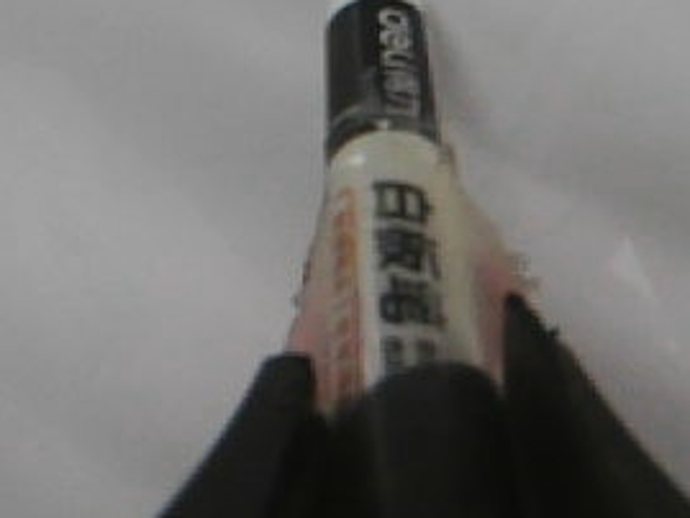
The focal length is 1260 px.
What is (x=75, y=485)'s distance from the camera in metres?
0.317

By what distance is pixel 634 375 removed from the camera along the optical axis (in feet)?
0.688

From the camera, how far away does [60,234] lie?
0.269m

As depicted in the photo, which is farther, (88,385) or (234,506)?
(88,385)

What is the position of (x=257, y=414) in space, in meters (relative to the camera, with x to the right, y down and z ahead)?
(-0.007, 0.012, 0.099)

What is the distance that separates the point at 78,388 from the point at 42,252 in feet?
0.119

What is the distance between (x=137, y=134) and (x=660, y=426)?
0.109m

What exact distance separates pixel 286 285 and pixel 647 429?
0.235 ft

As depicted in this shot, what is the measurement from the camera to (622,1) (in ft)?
0.595

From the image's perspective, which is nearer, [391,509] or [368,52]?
[391,509]

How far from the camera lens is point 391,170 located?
0.437 ft

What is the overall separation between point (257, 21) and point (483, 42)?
0.134ft

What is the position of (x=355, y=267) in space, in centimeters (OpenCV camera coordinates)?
(0.1, 0.1, 12.1)

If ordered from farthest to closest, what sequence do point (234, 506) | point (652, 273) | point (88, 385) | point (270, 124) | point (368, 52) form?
point (88, 385)
point (270, 124)
point (652, 273)
point (368, 52)
point (234, 506)

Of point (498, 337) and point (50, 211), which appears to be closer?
point (498, 337)

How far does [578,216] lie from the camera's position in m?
0.199

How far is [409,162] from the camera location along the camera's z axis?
0.442 feet

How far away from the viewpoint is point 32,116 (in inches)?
10.01

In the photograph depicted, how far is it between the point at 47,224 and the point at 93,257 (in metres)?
0.012

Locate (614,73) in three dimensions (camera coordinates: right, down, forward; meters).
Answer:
(0.040, -0.028, 0.185)

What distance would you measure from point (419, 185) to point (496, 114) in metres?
0.070

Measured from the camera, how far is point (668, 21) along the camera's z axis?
0.179m

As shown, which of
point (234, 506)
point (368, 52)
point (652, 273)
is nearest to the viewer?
point (234, 506)
